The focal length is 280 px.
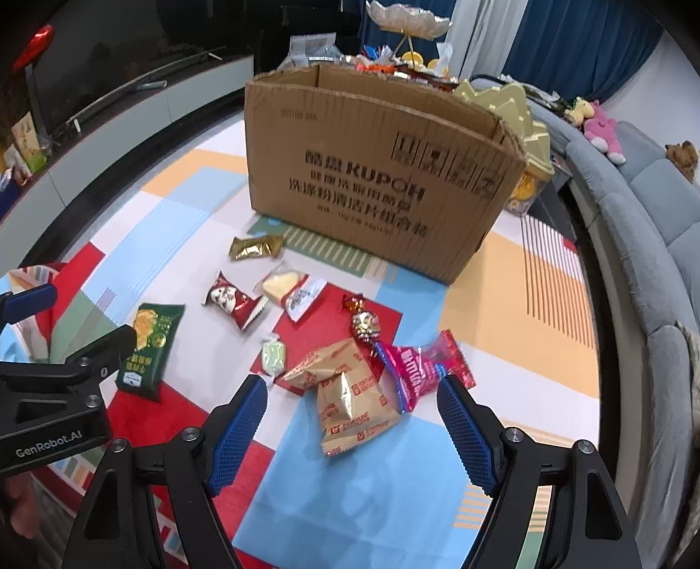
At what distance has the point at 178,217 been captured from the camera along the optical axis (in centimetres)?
28.7

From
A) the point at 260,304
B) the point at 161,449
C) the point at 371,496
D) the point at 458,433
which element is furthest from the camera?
the point at 260,304

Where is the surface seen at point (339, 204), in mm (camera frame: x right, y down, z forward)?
(-10, -72, 242)

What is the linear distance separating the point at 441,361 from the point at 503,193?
0.133 metres

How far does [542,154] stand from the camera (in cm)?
29.6

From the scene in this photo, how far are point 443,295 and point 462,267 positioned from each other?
1.43 inches

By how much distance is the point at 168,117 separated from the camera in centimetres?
92.5

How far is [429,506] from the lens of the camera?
152 millimetres

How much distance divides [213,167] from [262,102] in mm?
217

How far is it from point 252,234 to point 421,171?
184 millimetres

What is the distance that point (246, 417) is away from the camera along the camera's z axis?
0.084m

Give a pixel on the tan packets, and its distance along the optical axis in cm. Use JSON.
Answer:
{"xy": [344, 392], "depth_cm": 16.2}

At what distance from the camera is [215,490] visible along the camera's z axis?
52 millimetres

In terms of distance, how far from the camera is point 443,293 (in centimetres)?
26.8

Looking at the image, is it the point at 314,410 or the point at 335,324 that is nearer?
the point at 314,410

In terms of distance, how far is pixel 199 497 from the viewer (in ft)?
0.141

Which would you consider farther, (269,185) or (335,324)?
(269,185)

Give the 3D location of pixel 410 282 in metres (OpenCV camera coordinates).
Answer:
(0.060, -0.002, 0.270)
